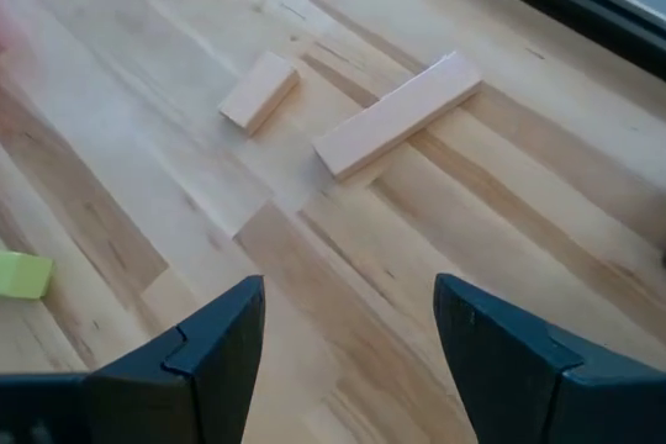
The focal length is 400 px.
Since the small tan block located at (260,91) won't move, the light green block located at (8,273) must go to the right in the image to meet it.
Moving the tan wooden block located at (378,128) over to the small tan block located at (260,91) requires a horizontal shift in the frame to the left.
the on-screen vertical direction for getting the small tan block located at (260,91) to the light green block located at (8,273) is down
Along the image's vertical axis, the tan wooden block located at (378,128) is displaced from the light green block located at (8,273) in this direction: up.
